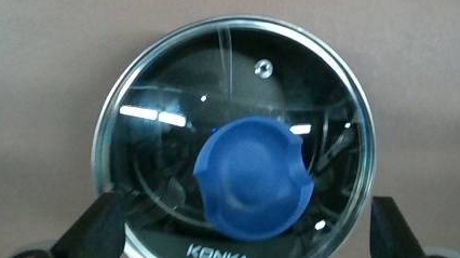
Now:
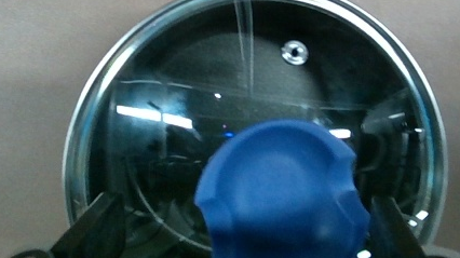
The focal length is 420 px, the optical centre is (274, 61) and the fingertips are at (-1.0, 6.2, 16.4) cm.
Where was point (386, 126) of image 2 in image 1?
[331, 124]
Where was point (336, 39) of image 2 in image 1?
[295, 57]
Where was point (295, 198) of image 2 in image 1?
[262, 171]
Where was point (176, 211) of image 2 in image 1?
[173, 186]
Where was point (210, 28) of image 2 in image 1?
[197, 46]
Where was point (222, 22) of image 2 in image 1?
[208, 41]
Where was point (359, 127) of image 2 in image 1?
[311, 124]
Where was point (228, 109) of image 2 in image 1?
[212, 110]
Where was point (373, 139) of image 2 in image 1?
[323, 133]
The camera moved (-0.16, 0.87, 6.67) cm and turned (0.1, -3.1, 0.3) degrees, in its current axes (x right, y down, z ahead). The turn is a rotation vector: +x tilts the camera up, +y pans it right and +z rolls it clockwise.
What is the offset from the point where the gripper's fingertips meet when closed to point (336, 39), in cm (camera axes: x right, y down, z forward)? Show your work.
Same point in image 1: (295, 57)
Lens distortion: small
Without the rotation = (295, 57) rotated by (-0.1, 3.1, -0.3) degrees = (318, 58)
Disparity in y = 58 - 39 = 19 px
Pixels from centre = 58 - 61 = -3 px
Depth = (focal length * move down - pixels from centre * move ahead) / disparity = (420 * 0.87 - (-3) * 6.67) / 19 = (365.4 - (-20.01)) / 19 = 385.41 / 19 = 20.3 cm
Right of the camera = (x - centre x) * depth / focal length = (336 - 274) * 20.3 / 420 = 3.0 cm
Down from the camera = (y - centre y) * depth / focal length = (39 - 61) * 20.3 / 420 = -1.1 cm
Offset = (right, down, depth) - fingertips = (3.0, -1.1, 20.3) - (-1.0, 6.2, 16.4) = (4.0, -7.3, 3.9) cm
Is that point where the fingertips would close? no
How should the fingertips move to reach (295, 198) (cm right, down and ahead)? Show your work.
Same point in image 1: (262, 171)
Lens distortion: small
Without the rotation = (262, 171) rotated by (-0.1, 3.1, -0.3) degrees = (285, 172)
Disparity in y = 172 - 198 = -26 px
Pixels from centre = 172 - 61 = 111 px
Depth = (focal length * move down - pixels from centre * move ahead) / disparity = (420 * 0.87 - 111 * 6.67) / (-26) = (365.4 - 740.37) / (-26) = -374.97 / (-26) = 14.4 cm
Right of the camera = (x - centre x) * depth / focal length = (295 - 274) * 14.4 / 420 = 0.7 cm
Down from the camera = (y - centre y) * depth / focal length = (198 - 61) * 14.4 / 420 = 4.7 cm
Offset = (right, down, depth) - fingertips = (0.7, 4.7, 14.4) - (-1.0, 6.2, 16.4) = (1.7, -1.5, -2.0) cm
Is that point where the fingertips would close? maybe
